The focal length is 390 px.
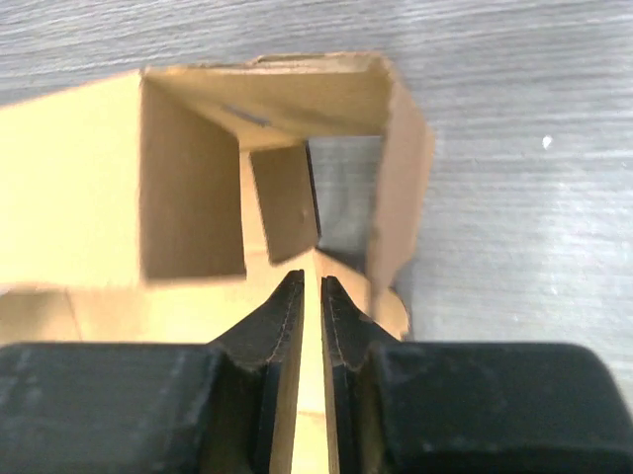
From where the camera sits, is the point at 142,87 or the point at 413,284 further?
the point at 413,284

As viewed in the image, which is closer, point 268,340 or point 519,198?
point 268,340

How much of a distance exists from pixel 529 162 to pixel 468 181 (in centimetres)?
2.3

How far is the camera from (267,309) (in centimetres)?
10.5

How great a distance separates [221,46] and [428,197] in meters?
0.12

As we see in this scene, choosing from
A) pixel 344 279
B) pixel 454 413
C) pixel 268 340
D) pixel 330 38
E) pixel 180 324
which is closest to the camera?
pixel 454 413

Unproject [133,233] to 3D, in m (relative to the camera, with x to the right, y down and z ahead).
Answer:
(-0.040, -0.001, 0.083)

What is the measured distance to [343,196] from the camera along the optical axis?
173 mm

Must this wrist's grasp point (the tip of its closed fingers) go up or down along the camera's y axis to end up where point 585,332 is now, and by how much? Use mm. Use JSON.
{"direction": "down", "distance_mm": 21}

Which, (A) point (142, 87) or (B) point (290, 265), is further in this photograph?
(B) point (290, 265)

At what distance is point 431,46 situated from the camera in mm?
148

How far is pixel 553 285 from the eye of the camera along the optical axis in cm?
15.6

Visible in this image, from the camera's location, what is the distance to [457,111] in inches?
5.94

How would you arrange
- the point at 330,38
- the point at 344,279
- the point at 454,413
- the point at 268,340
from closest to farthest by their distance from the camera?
the point at 454,413
the point at 268,340
the point at 330,38
the point at 344,279

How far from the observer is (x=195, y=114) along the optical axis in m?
0.10

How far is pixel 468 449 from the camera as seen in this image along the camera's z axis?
0.03 meters

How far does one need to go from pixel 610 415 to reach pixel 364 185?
14.3 centimetres

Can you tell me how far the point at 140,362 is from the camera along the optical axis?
0.03 m

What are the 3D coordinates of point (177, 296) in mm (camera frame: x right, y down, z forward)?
(-79, 34, 218)

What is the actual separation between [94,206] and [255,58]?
0.366 feet

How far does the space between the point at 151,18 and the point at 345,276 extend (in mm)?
152

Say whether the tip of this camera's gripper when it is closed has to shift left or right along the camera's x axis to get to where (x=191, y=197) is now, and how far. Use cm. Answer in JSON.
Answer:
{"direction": "left", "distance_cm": 2.9}

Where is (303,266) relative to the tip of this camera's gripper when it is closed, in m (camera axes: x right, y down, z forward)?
(-0.004, -0.004, 0.037)

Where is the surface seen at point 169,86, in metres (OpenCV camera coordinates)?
(-0.034, -0.035, 0.089)

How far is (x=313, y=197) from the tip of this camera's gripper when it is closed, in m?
0.04

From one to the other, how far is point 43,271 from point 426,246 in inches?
5.35

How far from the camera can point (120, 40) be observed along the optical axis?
18.9 cm
